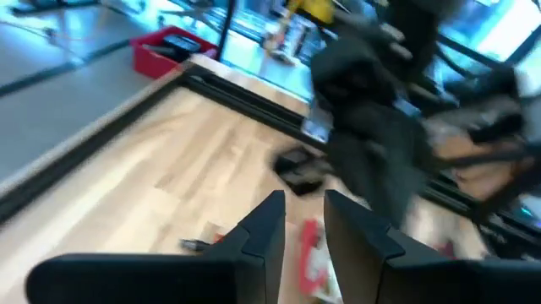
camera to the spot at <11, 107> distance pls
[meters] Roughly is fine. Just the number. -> 1.35
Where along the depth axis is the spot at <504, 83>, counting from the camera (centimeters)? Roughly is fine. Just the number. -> 17
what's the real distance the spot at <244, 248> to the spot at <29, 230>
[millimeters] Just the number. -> 344
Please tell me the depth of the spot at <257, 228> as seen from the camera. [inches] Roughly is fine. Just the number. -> 3
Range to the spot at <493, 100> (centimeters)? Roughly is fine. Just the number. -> 18
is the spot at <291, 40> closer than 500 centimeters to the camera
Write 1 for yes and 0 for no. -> 1
